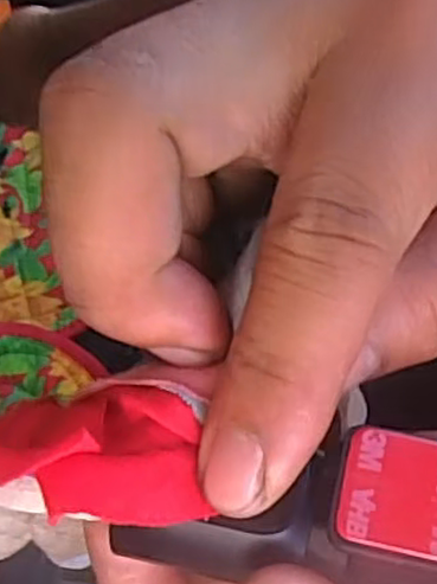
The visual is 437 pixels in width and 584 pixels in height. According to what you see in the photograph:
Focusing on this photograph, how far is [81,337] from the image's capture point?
873mm

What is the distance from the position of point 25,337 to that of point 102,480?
30.51 inches

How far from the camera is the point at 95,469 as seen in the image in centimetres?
12.5

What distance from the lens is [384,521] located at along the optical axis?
0.404 feet

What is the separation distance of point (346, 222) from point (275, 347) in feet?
0.070

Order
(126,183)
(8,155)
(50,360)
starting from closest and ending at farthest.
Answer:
(126,183) < (50,360) < (8,155)

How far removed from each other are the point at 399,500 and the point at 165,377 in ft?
0.142

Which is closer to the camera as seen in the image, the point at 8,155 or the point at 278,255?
the point at 278,255

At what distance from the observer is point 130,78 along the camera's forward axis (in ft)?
0.394

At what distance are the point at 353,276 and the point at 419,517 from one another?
0.039 metres

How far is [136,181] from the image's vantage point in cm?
12.1

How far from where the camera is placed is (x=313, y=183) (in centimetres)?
12.5

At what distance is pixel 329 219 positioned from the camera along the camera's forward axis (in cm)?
12.3

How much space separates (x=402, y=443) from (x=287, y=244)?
39mm

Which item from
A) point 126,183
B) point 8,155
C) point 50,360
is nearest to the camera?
point 126,183

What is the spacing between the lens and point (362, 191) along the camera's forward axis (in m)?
0.123

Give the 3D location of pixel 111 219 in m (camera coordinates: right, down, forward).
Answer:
(-0.016, -0.010, 0.121)

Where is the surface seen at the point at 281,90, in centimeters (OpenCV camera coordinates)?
(1.0, -3.2, 13.7)

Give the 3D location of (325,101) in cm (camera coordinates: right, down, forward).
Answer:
(1.7, -3.0, 13.4)

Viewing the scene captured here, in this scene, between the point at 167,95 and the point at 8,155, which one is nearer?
the point at 167,95

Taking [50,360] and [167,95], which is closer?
[167,95]

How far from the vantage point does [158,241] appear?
0.124 m
